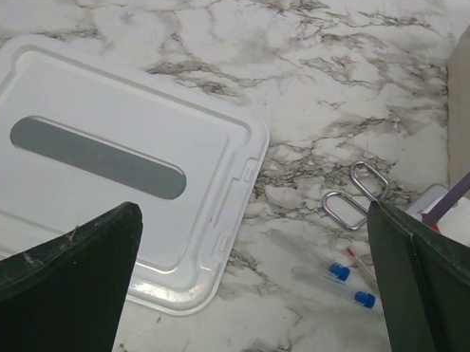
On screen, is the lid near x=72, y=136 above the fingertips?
Yes.
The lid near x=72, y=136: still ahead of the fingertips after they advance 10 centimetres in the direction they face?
Yes.
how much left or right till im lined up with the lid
Left by 18.6 centimetres.
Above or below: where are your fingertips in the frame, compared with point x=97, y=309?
Above.
